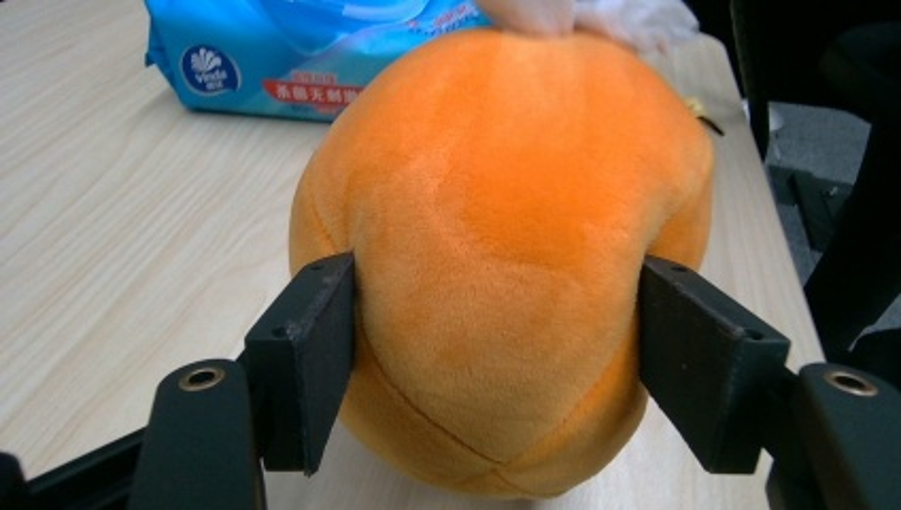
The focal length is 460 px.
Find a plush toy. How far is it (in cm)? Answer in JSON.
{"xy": [508, 173], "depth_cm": 7.8}
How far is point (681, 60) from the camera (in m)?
0.352
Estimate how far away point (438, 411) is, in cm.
7.9
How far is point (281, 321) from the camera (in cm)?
6.9
